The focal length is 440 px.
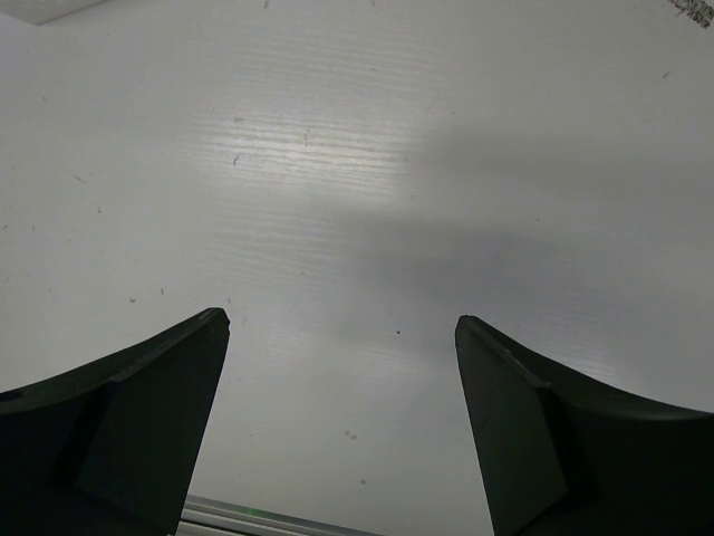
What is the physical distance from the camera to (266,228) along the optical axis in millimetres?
296

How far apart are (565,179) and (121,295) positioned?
1.034 ft

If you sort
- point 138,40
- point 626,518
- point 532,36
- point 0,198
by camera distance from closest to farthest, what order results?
point 626,518 → point 532,36 → point 138,40 → point 0,198

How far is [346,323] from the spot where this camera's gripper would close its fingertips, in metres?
0.155

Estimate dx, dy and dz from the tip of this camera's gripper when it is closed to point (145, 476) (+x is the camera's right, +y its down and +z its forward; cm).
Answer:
(-4.0, 2.8, -5.5)

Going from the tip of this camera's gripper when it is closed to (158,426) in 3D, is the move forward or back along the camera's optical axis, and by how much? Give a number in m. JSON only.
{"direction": "back", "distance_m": 0.049}

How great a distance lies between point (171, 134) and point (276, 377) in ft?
0.602

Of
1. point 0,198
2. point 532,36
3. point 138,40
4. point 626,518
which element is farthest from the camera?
point 0,198

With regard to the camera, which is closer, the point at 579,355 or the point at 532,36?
the point at 532,36

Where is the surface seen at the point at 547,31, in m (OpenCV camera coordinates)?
(0.109, -0.138, 0.249)

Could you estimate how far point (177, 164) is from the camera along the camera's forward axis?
11.60 inches

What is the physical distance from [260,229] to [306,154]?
59 mm

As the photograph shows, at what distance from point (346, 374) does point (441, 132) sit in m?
0.175

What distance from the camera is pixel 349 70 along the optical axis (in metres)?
0.268

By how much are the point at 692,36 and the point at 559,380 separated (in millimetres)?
259

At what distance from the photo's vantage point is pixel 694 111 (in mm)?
248

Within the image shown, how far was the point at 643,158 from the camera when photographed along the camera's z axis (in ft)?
0.841

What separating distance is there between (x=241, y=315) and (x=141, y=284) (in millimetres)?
78

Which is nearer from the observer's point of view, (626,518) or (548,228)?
(626,518)

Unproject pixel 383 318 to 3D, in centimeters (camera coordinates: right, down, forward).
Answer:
(1.8, 3.2, 29.9)

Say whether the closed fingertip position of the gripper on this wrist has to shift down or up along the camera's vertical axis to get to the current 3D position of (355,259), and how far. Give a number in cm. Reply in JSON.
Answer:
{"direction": "up", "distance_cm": 2.5}

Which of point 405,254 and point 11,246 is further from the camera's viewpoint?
point 11,246

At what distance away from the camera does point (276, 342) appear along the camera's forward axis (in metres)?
0.314

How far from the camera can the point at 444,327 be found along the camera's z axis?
29.5 cm

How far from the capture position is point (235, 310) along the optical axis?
313 mm

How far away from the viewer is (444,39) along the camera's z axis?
257 millimetres

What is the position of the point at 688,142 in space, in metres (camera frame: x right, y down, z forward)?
(0.193, -0.075, 0.251)
